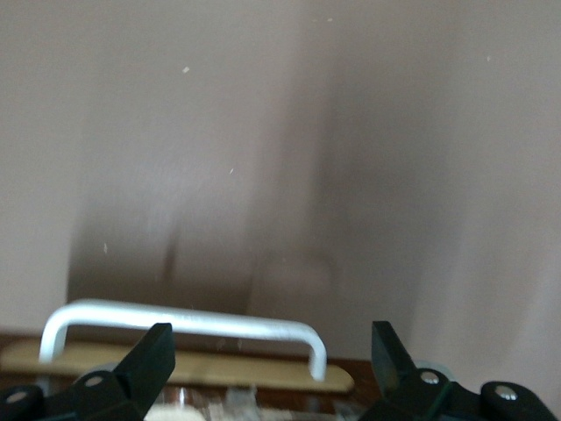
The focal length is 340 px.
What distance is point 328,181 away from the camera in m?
0.351

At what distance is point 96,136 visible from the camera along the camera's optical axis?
32.1 centimetres

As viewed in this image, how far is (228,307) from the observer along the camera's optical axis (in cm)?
35.4

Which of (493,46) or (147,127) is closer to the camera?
(147,127)

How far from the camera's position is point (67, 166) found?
32.1cm

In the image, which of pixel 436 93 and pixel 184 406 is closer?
pixel 184 406

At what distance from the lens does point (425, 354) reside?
1.263 feet

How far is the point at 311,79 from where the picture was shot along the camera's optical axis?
0.337 m

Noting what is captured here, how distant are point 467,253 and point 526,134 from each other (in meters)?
0.146

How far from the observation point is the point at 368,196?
35.8 cm

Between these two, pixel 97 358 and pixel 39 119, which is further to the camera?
pixel 39 119

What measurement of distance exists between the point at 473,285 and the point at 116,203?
394mm

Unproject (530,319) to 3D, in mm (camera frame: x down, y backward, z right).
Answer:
(124, -396, 291)

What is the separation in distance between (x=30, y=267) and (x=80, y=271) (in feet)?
0.152

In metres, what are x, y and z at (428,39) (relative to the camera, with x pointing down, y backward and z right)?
(-0.180, -0.347, 0.149)

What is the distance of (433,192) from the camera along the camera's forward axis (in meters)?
0.365

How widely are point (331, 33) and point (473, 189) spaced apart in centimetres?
22.4
